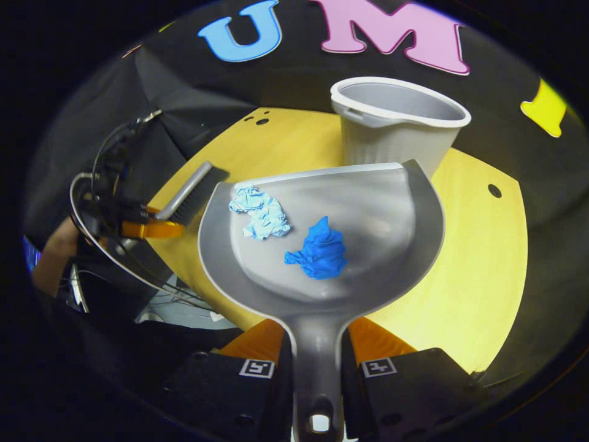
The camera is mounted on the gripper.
Question: In terms of depth, which comes first from the camera: the surface at (264, 172) or the surface at (464, 237)?
Answer: the surface at (464, 237)

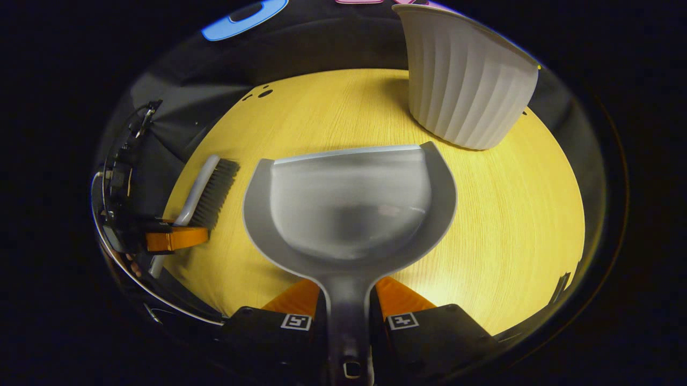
Question: In terms of depth, which comes first from the camera: the surface at (331, 217) or the surface at (277, 260)?
Answer: the surface at (277, 260)

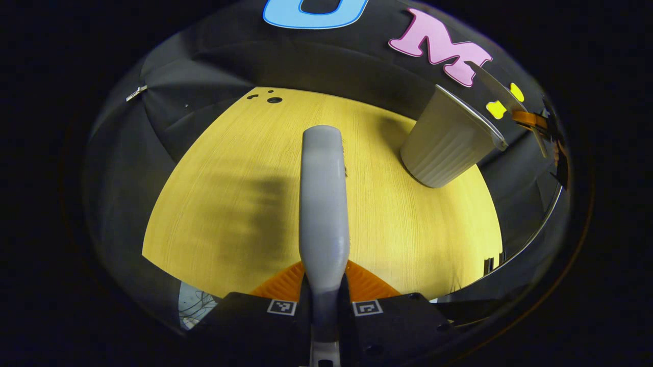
Question: In terms of depth, which comes first from the camera: the surface at (203, 276) or the surface at (363, 72)?
Answer: the surface at (203, 276)

